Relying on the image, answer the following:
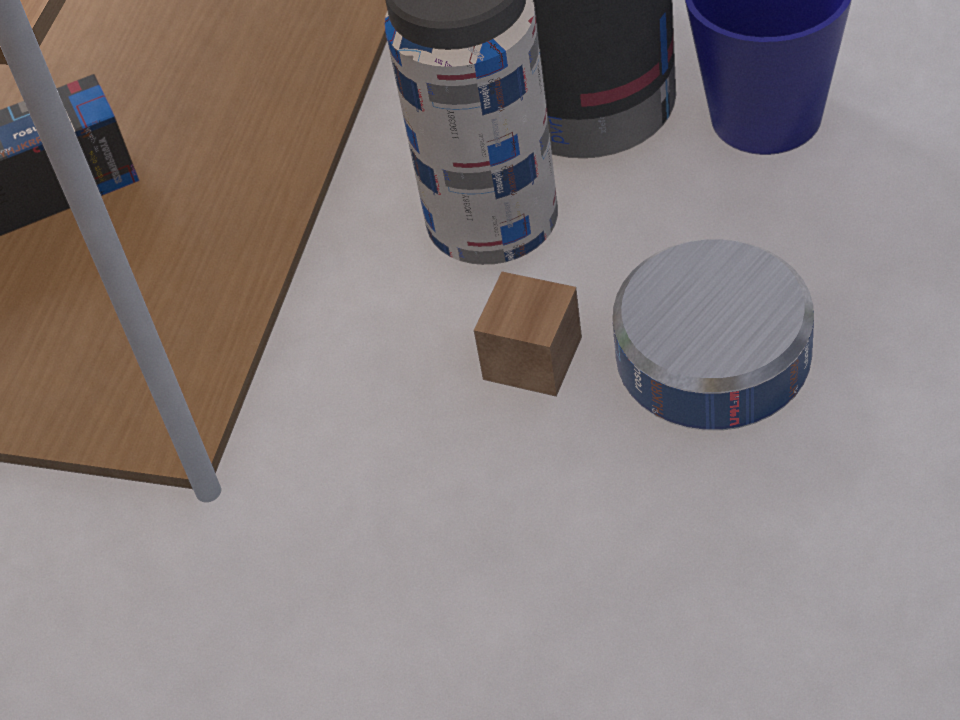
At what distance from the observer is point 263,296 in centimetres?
80.5

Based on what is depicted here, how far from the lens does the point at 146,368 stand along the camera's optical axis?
672mm

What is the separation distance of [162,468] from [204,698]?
0.366 feet

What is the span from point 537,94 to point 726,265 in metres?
0.110

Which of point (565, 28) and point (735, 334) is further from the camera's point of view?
point (565, 28)

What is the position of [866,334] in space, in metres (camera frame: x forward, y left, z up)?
(0.759, -0.169, 0.011)

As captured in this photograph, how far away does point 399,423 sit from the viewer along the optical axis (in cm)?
75.9

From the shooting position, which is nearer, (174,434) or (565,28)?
(174,434)

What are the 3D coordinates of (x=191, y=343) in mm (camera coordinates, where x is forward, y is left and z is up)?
(792, 132, 8)

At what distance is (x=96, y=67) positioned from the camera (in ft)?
3.022

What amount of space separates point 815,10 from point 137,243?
1.124ft

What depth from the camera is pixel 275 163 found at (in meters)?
0.859

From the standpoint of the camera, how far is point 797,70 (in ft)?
2.568

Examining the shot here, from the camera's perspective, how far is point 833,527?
2.297 ft

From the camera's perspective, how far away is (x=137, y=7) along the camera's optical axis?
3.113 feet

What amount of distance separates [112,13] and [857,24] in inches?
15.72

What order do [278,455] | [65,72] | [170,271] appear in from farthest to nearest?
[65,72] → [170,271] → [278,455]
